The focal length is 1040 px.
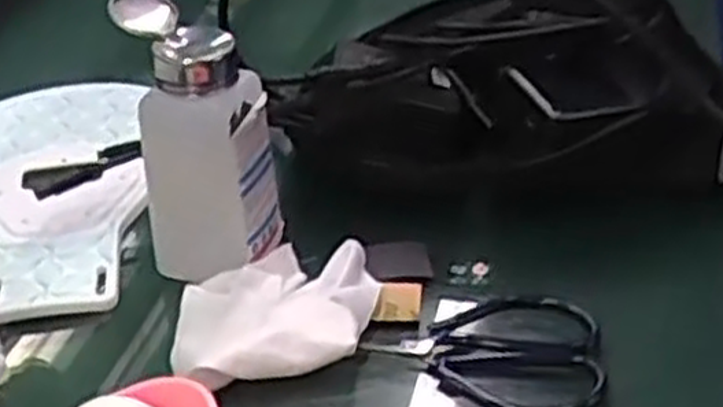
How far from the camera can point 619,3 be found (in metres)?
0.59

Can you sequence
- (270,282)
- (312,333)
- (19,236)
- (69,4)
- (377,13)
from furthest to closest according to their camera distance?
(69,4), (377,13), (19,236), (270,282), (312,333)

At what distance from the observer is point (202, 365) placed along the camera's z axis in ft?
1.50

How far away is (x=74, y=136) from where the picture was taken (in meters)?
0.68

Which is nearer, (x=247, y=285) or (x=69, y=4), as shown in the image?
(x=247, y=285)

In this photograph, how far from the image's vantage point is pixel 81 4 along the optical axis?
1703 millimetres

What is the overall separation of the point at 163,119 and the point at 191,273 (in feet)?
0.29

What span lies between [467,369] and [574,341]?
0.05 m

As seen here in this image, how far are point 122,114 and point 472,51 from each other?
0.25m

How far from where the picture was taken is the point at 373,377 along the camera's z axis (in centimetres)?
48.1

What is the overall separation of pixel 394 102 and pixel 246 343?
0.18 meters

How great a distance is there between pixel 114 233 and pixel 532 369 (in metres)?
0.24

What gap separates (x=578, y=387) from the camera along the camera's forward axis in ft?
1.54

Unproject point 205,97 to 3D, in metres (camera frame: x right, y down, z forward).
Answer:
(-0.074, -0.050, 0.488)

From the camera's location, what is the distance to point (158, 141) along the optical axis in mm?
494

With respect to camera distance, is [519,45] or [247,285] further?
[519,45]

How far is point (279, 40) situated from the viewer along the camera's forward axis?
5.597 ft

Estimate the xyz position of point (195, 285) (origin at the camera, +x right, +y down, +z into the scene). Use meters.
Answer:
(-0.084, 0.041, 0.522)

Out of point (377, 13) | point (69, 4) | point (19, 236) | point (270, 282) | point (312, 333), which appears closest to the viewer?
point (312, 333)

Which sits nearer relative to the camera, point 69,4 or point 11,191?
point 11,191

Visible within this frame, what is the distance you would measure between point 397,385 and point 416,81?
0.643ft

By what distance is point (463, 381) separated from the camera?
0.48 metres

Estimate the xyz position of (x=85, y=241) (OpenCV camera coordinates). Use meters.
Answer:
(-0.152, 0.021, 0.568)
